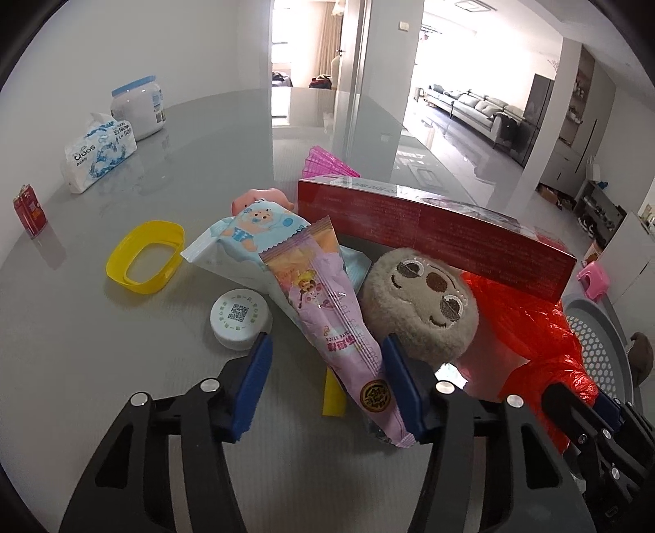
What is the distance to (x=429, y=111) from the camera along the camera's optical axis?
416.5 cm

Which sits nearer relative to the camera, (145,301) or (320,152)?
(145,301)

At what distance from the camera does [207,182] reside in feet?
0.895

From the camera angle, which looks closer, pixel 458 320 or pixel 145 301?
pixel 458 320

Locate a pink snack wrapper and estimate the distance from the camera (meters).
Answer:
(332, 324), 0.106 meters

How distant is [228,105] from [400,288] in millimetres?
760

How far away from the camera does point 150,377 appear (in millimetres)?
124

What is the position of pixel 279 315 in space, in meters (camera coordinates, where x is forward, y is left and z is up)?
(0.164, 0.032, -0.027)

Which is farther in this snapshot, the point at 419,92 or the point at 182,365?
the point at 419,92

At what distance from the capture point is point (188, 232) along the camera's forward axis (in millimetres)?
212

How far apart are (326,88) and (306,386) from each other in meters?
4.066

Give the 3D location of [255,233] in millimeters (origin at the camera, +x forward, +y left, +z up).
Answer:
(144, 43, 24)

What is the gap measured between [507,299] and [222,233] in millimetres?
191

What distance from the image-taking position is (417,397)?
7.0 centimetres

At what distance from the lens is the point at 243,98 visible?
0.656 meters

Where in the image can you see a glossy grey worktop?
(102, 369)

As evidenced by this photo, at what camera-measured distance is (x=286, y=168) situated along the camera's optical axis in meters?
0.301

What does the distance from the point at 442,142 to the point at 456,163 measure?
0.728m

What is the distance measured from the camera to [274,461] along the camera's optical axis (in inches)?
4.12
